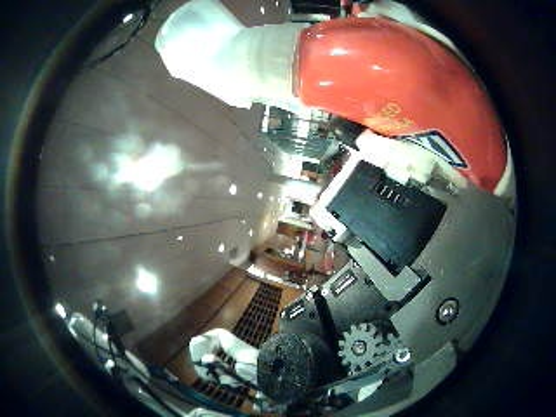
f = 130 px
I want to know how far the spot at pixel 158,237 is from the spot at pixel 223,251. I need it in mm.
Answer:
Around 2160 millimeters.
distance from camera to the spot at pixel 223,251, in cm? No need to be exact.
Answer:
Around 363 centimeters.
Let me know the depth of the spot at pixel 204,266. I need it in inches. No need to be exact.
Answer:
Around 115 inches.
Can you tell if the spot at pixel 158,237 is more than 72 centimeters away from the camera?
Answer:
Yes.
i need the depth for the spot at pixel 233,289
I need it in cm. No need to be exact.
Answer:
Around 359 centimeters.
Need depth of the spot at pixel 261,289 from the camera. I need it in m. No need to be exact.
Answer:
Around 4.02 meters.
